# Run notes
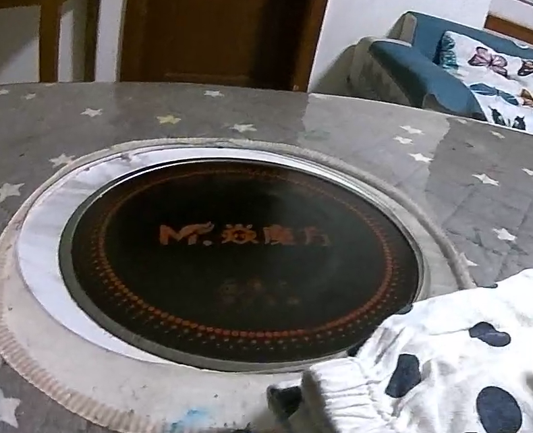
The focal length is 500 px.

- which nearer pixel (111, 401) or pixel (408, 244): pixel (111, 401)
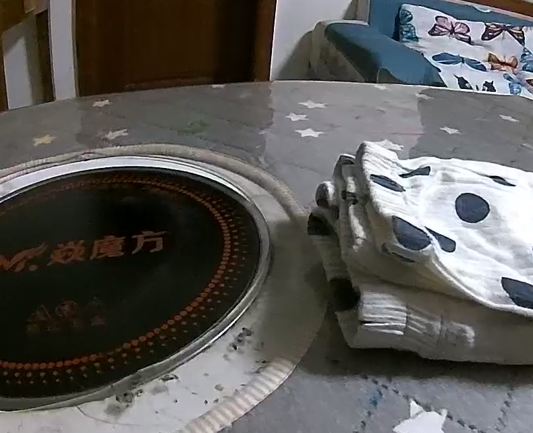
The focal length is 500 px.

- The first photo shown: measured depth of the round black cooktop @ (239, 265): 307 millimetres
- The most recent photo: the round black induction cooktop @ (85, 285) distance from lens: 273 millimetres
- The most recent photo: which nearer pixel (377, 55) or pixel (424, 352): pixel (424, 352)
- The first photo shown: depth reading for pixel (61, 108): 514 millimetres
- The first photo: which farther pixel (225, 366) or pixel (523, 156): pixel (523, 156)
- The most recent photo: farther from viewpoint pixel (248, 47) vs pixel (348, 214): pixel (248, 47)
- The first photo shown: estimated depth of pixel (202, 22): 2326 millimetres
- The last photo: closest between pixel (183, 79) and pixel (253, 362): pixel (253, 362)
